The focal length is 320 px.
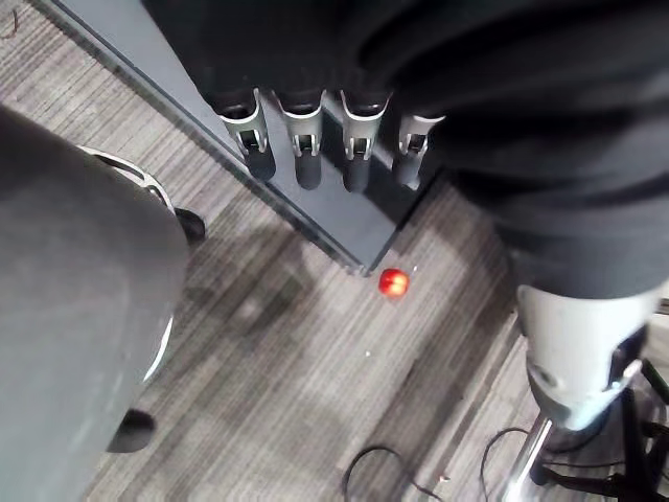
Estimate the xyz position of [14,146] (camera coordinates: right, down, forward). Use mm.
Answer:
(-126, -43, 120)

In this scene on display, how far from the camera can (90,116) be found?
49.0cm

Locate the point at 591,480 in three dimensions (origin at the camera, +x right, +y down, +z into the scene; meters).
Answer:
(0.674, 0.605, 0.873)

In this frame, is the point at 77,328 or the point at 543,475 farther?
the point at 543,475

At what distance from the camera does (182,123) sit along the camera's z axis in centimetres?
55.5

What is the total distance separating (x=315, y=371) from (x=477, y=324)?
0.411 m

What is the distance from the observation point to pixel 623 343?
0.102m

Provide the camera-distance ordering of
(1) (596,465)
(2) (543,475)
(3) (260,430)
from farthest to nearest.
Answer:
(1) (596,465), (2) (543,475), (3) (260,430)

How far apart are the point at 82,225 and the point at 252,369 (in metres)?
0.514

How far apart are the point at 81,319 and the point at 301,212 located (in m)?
0.368

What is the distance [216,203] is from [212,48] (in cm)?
54.5

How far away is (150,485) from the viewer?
21.28 inches

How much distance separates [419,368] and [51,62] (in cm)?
85.2

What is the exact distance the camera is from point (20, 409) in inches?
4.45

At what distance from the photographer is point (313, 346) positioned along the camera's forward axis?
2.093ft

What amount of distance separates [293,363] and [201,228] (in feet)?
1.003

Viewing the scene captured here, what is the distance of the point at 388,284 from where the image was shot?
642 millimetres

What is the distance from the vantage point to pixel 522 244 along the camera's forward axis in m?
0.080

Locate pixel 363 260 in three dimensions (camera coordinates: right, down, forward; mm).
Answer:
(30, 1, 521)

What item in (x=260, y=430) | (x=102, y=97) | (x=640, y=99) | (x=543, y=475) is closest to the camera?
(x=640, y=99)

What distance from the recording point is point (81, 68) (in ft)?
1.588

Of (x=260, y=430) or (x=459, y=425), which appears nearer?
(x=260, y=430)

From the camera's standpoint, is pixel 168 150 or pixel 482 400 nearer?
pixel 168 150
